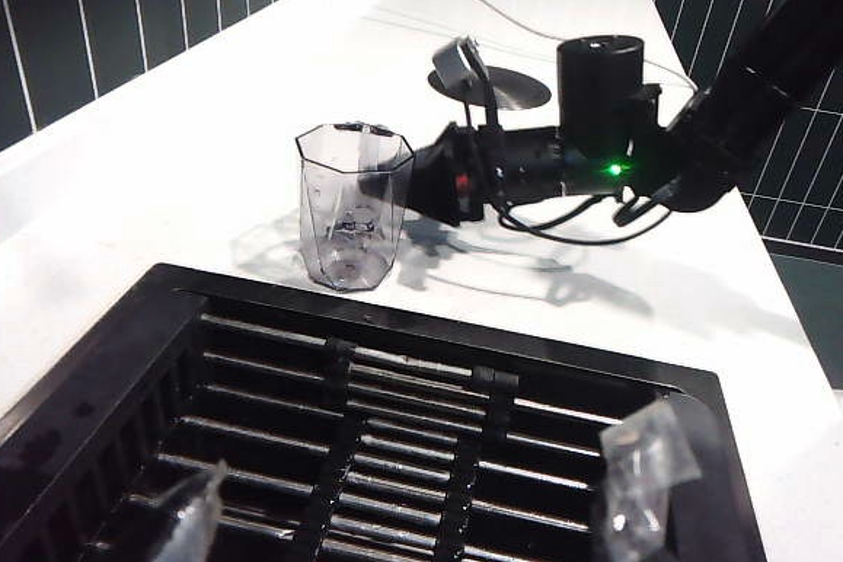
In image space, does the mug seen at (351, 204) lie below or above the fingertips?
above
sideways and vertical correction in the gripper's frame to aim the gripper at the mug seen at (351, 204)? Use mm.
67 mm left and 111 mm down
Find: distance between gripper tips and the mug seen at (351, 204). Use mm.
355 mm
